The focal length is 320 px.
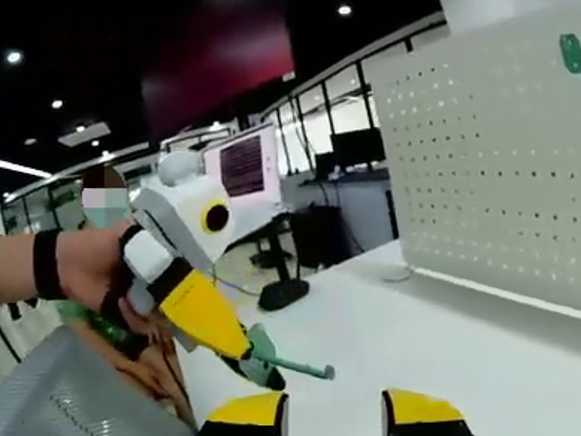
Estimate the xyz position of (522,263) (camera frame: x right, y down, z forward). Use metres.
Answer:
(0.302, 0.055, 0.331)

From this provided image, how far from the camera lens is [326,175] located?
3.012 m

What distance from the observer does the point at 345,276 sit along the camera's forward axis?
1.956 ft

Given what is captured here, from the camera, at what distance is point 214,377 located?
0.372 m

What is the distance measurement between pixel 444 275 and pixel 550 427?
0.349 metres

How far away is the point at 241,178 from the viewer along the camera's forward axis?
90.4 centimetres

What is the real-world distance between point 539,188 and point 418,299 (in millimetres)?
243

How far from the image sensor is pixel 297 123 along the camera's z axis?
6.026 meters

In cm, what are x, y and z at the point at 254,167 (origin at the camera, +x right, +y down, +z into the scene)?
(-10.1, -13.9, 86.8)

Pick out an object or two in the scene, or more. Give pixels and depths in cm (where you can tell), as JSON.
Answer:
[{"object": "monitor", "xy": [244, 163], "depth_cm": 89.3}, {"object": "green hook", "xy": [296, 368]}]

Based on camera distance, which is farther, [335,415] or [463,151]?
[463,151]

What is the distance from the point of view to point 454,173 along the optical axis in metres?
0.406

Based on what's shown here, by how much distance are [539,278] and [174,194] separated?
42.1 cm

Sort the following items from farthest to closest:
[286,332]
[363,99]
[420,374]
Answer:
[363,99] → [286,332] → [420,374]

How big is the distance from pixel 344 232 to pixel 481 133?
92.61 inches

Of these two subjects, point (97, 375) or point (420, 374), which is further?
point (420, 374)

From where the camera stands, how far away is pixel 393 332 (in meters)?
0.375

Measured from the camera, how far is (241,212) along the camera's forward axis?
910 mm
